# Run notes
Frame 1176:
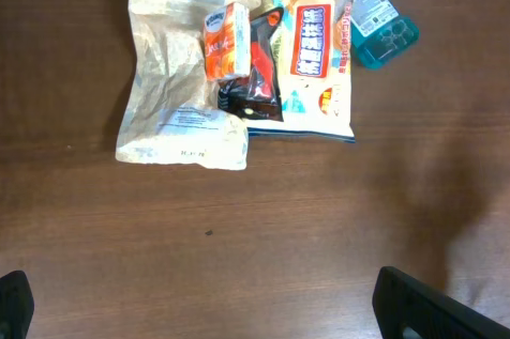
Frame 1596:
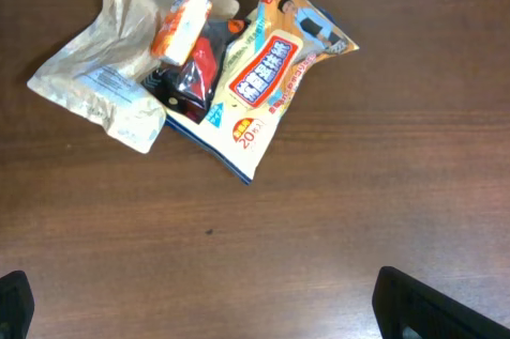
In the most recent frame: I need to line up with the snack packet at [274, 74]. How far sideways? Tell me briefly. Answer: 8 centimeters right to line up with the snack packet at [274, 74].
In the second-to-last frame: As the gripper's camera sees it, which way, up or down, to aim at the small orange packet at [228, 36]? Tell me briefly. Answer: The answer is up.
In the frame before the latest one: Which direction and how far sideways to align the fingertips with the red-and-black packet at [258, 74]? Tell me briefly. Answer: 6 centimeters right.
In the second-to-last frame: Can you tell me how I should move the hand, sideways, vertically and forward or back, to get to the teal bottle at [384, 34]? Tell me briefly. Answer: Approximately 22 centimeters right, 3 centimeters up and 38 centimeters forward.
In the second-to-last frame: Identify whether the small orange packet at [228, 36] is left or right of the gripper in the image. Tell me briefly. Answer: The small orange packet at [228, 36]? right.
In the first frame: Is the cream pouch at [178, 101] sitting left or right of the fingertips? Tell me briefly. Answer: Left for the cream pouch at [178, 101].
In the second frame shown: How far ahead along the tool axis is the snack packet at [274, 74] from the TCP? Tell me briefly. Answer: 32 centimeters in the pointing direction.
